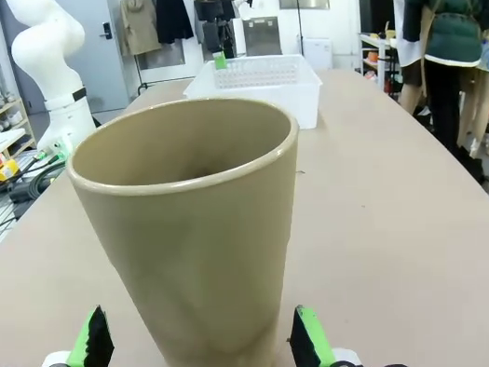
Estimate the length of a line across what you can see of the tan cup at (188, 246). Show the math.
True span: about 6.9 cm
Endpoints: (99, 239), (285, 255)
Apparent span = sqrt((285 - 99)^2 + (255 - 239)^2) = 187 px
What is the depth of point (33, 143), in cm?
329.3
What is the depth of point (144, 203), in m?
0.090
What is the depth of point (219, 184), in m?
0.088
